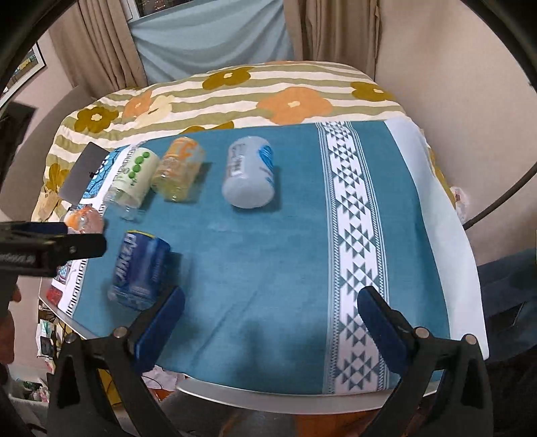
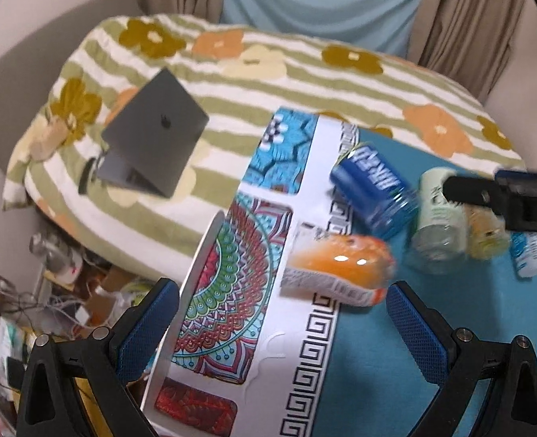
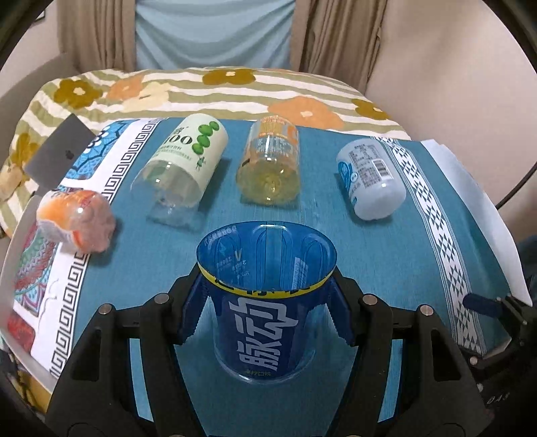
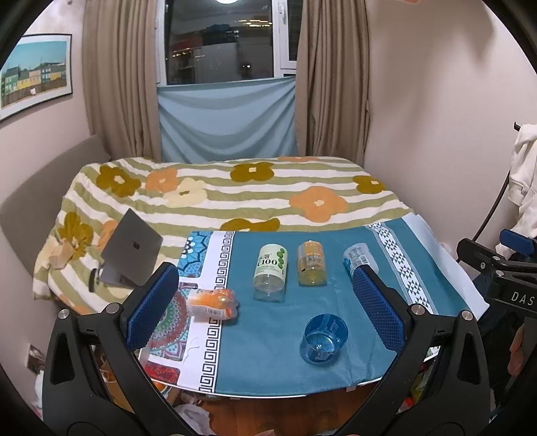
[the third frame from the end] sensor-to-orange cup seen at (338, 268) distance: 17 cm
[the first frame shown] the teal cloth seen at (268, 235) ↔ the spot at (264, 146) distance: 11 cm
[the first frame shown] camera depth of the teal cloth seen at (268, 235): 25 cm
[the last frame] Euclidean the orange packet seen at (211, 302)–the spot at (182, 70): 166 cm
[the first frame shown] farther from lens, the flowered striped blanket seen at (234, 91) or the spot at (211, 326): The flowered striped blanket seen at (234, 91)
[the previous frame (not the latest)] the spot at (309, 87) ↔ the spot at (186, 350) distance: 106 cm
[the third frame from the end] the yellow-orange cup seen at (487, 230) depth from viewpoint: 19 cm
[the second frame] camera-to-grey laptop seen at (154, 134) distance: 48 cm
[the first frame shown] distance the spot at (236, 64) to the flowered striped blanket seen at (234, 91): 69 cm
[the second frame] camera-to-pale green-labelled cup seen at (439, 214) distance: 19 cm
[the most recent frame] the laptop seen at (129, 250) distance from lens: 62 cm
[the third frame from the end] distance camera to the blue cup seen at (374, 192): 21 cm
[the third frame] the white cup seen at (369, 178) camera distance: 18 cm
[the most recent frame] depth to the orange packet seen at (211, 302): 32 cm
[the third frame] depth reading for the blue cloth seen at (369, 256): 19 cm
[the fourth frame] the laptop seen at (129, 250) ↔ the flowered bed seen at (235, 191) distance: 62 cm
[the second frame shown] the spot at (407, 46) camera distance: 104 cm
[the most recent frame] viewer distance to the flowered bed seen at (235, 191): 108 cm
